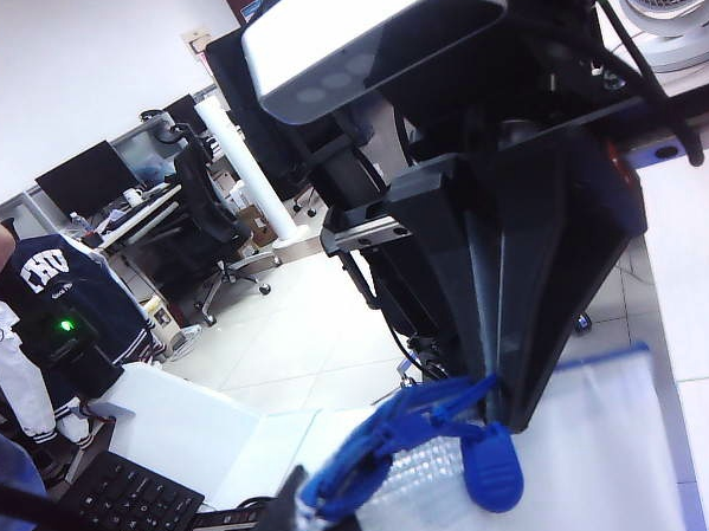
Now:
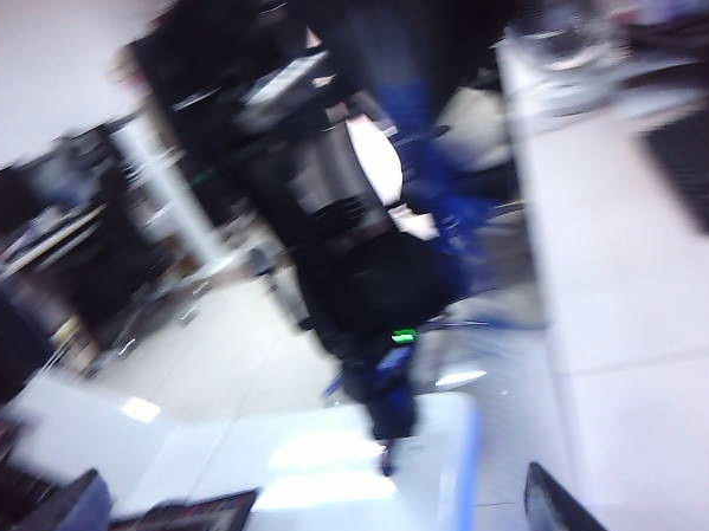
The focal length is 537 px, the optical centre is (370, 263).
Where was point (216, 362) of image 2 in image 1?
[292, 334]
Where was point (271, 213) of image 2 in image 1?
moved
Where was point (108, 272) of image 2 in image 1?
[191, 244]
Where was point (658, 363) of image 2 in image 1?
out of view
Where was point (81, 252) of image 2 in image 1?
[166, 225]
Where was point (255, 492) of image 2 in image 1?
hidden
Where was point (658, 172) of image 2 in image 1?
out of view
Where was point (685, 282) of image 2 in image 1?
out of view
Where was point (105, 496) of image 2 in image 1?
on the gripper
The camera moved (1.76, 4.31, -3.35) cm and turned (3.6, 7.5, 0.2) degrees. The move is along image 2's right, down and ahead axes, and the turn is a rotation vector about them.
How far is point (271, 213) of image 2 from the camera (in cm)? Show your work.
Same point in image 1: it moved, so can't triangulate
Depth: about 49.6 cm
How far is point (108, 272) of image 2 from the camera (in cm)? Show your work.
Same point in image 1: (191, 244)
Lens distortion: small
With the camera's turn undone = (191, 244) rotated by (-3.6, -7.5, -0.2) degrees = (109, 278)
Disparity in y = 278 - 272 = 6 px, too small to triangulate
Depth: about 338.2 cm
